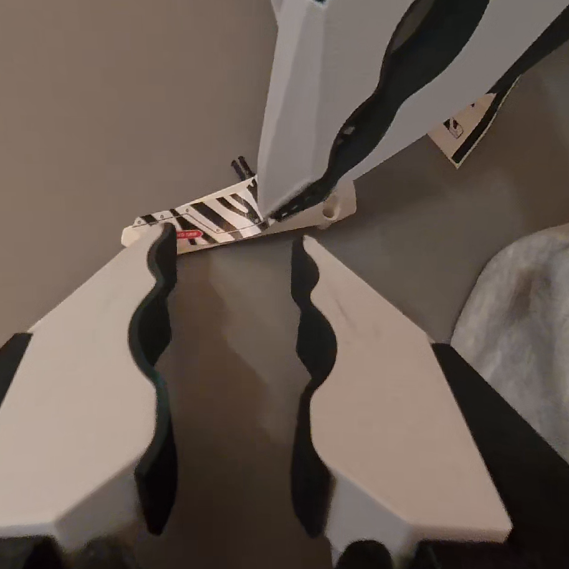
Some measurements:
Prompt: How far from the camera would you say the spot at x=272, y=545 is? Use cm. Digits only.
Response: 14.4

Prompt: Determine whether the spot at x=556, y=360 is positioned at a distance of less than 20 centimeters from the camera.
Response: Yes.

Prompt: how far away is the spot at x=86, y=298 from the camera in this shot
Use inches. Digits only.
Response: 4.0

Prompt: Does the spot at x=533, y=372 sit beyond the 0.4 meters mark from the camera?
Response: No.

